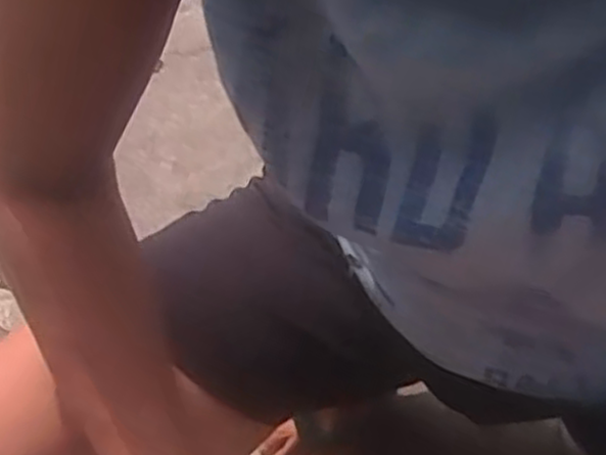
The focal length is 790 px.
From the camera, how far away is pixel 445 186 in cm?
27.7

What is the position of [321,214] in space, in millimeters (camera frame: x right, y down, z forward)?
(7, -5, 303)

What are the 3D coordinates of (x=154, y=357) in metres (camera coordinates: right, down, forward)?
(-0.075, 0.066, 0.394)

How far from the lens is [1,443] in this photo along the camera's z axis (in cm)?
42.3

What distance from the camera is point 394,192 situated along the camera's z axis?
11.39 inches

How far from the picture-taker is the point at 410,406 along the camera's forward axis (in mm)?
737

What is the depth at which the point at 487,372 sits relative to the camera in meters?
0.46

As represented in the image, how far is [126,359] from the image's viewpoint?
381 mm

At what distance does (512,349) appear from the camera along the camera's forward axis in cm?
44.7

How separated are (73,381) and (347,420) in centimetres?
39.8

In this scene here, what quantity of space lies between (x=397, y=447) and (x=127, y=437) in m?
0.40

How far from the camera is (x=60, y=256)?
366 millimetres

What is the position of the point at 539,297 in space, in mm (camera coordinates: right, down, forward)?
(92, 27, 314)

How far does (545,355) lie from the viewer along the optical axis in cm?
44.4
